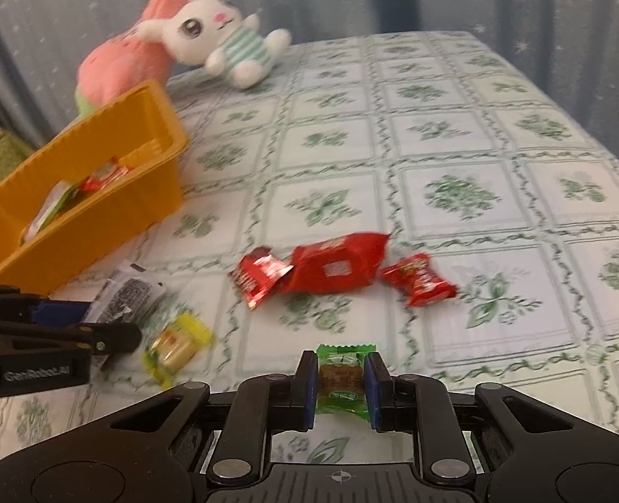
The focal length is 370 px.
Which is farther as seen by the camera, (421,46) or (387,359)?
(421,46)

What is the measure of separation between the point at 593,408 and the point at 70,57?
1.294 metres

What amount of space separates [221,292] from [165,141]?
0.193 m

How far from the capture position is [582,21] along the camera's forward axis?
1.453 ft

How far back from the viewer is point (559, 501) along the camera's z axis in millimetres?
39

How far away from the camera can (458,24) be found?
0.553m

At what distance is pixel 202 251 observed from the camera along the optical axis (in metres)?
0.263

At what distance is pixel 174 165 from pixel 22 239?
0.652ft

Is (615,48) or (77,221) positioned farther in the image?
(615,48)

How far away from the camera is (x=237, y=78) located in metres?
0.432

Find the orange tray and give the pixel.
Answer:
[87,221]

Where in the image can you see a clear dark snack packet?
[130, 296]

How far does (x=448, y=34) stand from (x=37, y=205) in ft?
2.161

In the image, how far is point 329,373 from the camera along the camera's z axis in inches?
5.01

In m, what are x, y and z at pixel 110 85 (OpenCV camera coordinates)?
(-0.246, -0.204, 0.378)

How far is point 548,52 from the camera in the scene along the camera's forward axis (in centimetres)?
53.6

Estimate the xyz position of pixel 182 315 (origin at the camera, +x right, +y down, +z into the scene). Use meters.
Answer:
(-0.079, 0.038, 0.218)

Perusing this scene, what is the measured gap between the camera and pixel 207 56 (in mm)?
424

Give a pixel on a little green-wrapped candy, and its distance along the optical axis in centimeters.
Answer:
[340,378], 12.6 centimeters

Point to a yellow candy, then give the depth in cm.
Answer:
(177,346), 20.0 cm

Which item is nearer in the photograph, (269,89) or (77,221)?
(77,221)
